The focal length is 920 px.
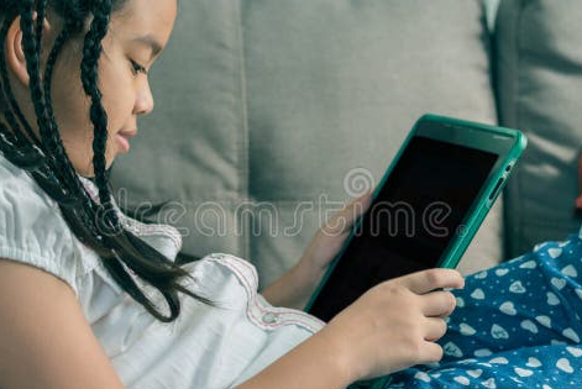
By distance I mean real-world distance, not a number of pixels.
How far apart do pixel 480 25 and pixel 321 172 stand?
34 cm

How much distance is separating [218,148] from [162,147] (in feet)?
0.23

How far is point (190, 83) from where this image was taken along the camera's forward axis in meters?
1.15

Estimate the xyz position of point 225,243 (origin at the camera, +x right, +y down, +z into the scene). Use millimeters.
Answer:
(-80, 61, 1124)

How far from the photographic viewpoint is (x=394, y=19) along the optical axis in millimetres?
1232

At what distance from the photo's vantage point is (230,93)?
3.84ft

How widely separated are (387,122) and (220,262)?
353 millimetres

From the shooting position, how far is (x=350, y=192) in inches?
45.2

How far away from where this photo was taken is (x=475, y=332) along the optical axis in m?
0.87

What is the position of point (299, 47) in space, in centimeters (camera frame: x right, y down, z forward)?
(1, -19, 119)

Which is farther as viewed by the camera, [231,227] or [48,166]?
[231,227]

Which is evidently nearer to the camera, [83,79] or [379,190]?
[83,79]

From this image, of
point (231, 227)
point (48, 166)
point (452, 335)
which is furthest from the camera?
point (231, 227)

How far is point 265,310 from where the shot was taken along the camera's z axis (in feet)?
2.90

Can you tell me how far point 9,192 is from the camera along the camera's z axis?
0.65 meters

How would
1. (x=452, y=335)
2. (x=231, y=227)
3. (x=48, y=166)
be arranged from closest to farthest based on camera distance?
(x=48, y=166) < (x=452, y=335) < (x=231, y=227)

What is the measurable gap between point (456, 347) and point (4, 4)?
20.0 inches

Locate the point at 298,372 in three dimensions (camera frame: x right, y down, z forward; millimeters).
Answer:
(5, 132, 680)

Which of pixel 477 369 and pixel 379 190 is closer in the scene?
pixel 477 369

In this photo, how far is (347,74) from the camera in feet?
3.88

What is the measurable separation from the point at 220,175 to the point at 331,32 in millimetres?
241

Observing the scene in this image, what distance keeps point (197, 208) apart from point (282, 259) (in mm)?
123

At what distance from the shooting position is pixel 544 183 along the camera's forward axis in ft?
3.98
